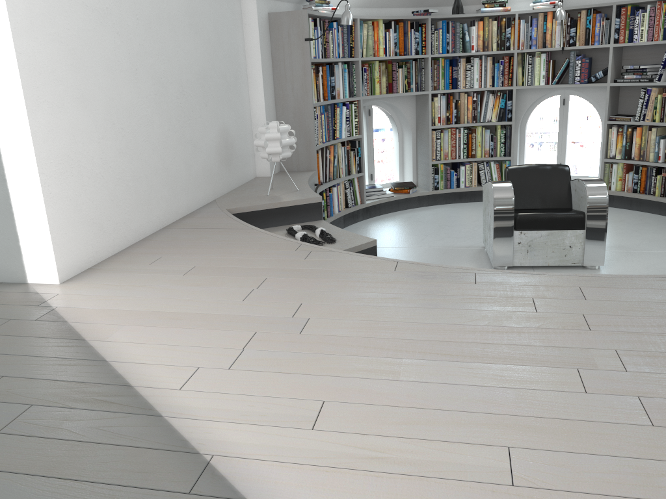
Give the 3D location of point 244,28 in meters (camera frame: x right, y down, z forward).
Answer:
(-0.72, -1.66, 4.70)

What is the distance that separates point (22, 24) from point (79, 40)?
0.36m

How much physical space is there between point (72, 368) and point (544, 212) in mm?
3534

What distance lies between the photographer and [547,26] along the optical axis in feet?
19.8

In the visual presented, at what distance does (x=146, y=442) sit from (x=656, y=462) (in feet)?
3.88

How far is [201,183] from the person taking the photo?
13.1ft

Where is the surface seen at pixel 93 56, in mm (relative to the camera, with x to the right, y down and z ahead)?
(-1170, -857, 2814)

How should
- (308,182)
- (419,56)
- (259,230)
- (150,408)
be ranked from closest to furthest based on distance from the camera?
(150,408) < (259,230) < (308,182) < (419,56)

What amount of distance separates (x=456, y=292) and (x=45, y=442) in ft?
4.87

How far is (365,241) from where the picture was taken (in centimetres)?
359

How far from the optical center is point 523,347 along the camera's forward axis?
1799 millimetres

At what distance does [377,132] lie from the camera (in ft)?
87.1

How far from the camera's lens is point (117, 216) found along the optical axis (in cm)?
302

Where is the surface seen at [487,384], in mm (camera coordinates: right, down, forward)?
(429, 424, 1600)

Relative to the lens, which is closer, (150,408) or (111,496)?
(111,496)

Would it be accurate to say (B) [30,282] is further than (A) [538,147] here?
No

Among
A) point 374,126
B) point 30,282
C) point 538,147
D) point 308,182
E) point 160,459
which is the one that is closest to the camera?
point 160,459

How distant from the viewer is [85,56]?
2.76 metres

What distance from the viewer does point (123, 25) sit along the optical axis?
3.06m

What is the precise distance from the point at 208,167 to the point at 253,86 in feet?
3.55

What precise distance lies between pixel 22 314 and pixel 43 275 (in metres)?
0.36

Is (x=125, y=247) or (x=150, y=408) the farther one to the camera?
(x=125, y=247)

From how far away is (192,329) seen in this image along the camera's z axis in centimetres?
206
